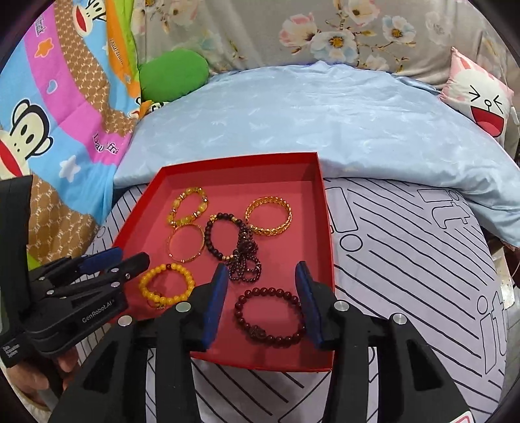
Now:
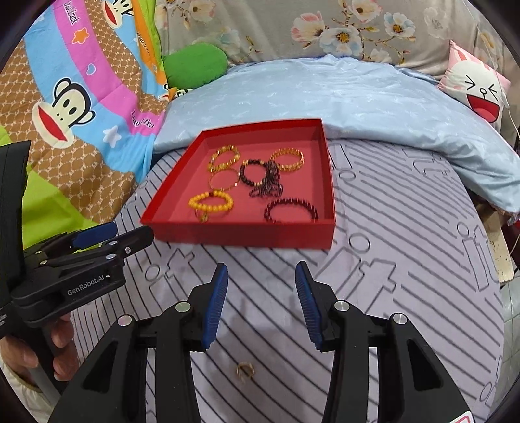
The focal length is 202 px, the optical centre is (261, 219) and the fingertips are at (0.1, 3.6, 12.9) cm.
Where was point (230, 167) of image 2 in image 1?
[194, 222]
